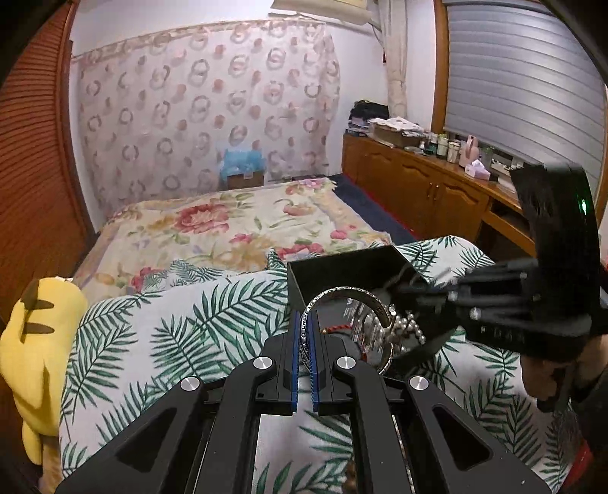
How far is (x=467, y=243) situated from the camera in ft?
1.256

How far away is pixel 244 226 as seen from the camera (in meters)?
0.961

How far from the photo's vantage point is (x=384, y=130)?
152.6 cm

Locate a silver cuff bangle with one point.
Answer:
[350,300]

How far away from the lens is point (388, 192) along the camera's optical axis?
1.678 meters

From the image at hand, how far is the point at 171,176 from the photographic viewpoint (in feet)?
5.372

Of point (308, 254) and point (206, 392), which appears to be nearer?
point (206, 392)

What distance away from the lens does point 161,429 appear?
4.5cm

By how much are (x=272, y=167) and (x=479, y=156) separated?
167.8 centimetres

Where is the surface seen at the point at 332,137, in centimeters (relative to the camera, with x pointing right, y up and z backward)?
(27.1, 114.9, -199.9)

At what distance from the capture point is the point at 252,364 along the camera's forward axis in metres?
0.077

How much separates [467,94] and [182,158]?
2335mm

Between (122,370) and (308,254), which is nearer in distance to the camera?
(122,370)

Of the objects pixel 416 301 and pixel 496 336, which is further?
pixel 416 301

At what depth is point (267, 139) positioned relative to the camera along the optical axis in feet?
5.926

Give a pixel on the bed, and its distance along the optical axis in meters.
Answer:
[236,228], 0.942 meters

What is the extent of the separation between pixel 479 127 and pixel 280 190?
1.539 m

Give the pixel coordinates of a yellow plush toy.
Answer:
(34, 342)

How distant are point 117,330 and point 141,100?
75.82 inches

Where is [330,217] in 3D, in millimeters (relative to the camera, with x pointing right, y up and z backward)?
(117, 188, -1041)
